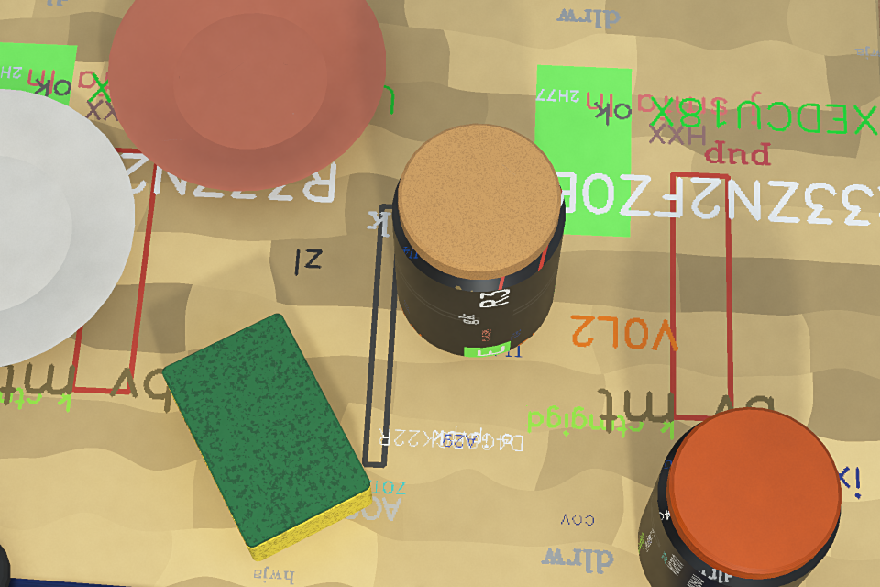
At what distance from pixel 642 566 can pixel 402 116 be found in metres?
0.299

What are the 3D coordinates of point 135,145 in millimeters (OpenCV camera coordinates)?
(-174, -85, 998)

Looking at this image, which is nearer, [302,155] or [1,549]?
[1,549]

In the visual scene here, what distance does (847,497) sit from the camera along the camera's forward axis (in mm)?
942

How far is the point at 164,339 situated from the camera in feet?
3.206

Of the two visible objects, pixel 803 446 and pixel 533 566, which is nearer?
pixel 803 446

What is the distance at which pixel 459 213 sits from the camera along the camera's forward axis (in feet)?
2.856

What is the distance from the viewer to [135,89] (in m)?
1.019

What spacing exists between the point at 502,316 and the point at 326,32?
233 millimetres

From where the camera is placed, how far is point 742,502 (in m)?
0.820

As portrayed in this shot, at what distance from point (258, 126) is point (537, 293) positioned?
0.709 feet

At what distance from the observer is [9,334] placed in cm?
96.6

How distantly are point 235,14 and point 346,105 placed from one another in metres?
0.096

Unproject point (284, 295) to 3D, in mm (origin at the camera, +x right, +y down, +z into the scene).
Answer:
(-88, 1, 987)

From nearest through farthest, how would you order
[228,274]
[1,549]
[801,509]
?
[801,509], [1,549], [228,274]

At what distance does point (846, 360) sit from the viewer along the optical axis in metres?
0.971

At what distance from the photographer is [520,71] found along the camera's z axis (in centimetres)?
104.0
